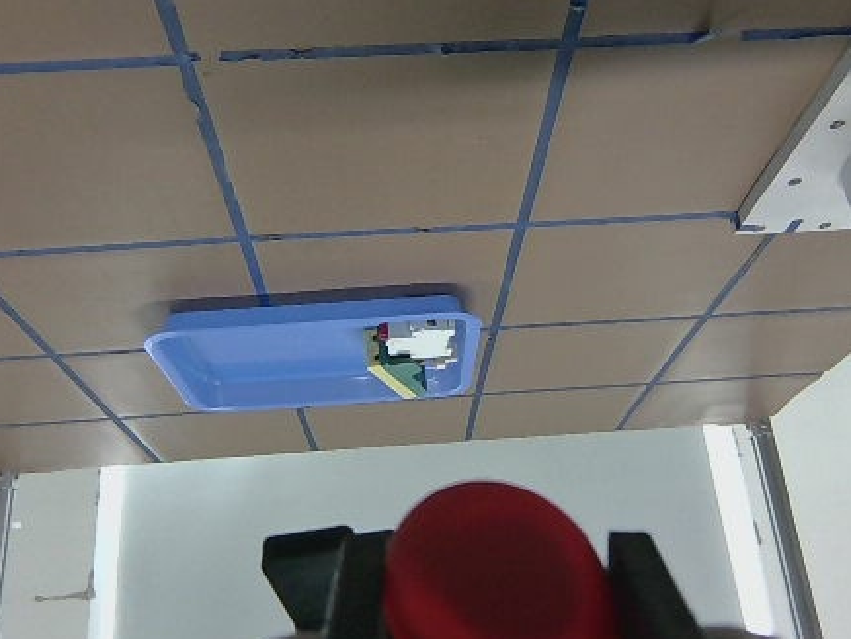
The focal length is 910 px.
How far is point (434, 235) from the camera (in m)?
0.796
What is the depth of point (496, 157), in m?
0.688
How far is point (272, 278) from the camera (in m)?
0.845
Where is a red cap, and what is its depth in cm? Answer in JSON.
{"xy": [496, 602], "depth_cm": 13.9}
